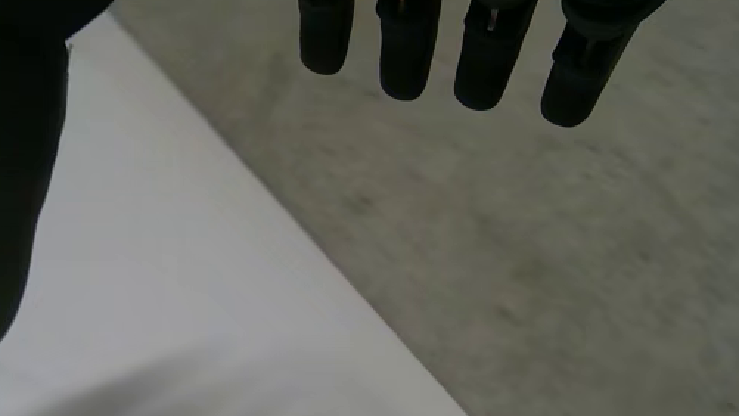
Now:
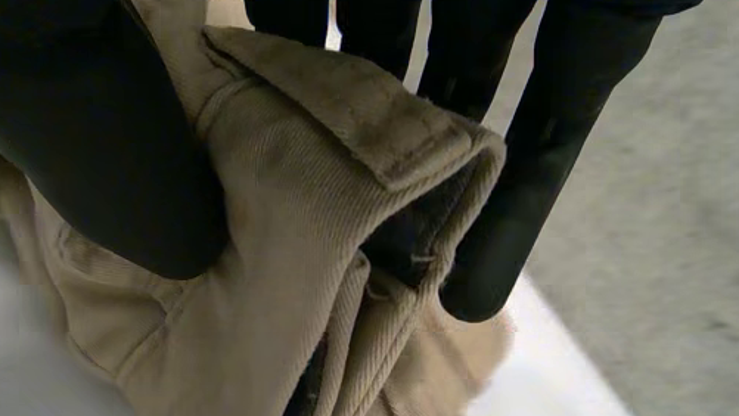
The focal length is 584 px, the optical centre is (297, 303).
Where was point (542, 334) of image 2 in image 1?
[364, 337]
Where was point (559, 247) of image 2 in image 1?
[378, 260]
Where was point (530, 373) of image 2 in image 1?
[346, 372]
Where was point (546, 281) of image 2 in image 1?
[371, 290]
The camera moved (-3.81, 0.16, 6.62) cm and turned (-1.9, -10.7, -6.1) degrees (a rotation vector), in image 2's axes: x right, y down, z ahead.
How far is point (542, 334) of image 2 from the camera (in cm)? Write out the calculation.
Same point in image 1: (364, 337)
Lens distortion: small
With the camera's turn undone = (364, 337) rotated by (1.9, 10.7, 6.1) degrees = (475, 332)
Shift in x = 475 - 542 = -67 px
Pixels from centre = 475 - 297 = 178 px
Depth = (focal length · move right - pixels from centre · move ahead) / shift = (584 · (-3.81) - 178 · 6.62) / (-67) = (-2225.04 - 1178.36) / (-67) = -3403.4 / (-67) = 50.8 cm
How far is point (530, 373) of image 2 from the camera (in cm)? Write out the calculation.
Same point in image 1: (346, 372)
Lens distortion: small
With the camera's turn undone = (346, 372) rotated by (1.9, 10.7, 6.1) degrees = (451, 365)
Shift in x = 451 - 530 = -79 px
Pixels from centre = 451 - 297 = 154 px
Depth = (focal length · move right - pixels from centre · move ahead) / shift = (584 · (-3.81) - 154 · 6.62) / (-79) = (-2225.04 - 1019.48) / (-79) = -3244.52 / (-79) = 41.1 cm
